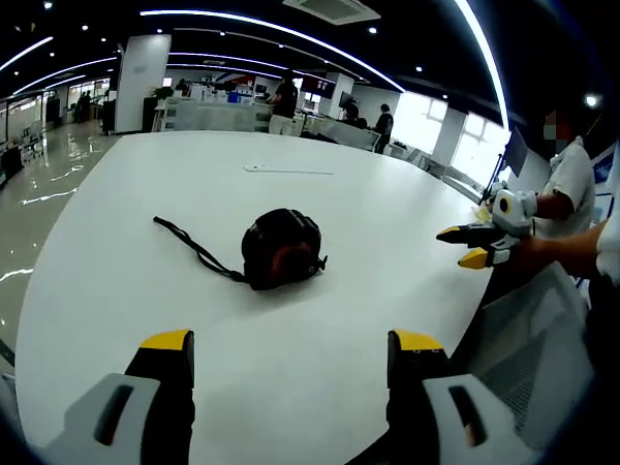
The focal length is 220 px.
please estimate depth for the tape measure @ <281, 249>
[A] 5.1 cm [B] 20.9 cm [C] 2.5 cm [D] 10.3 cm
B
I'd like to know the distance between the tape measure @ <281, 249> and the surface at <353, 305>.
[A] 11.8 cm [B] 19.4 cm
A
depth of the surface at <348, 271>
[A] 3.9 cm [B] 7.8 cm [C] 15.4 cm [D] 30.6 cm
D
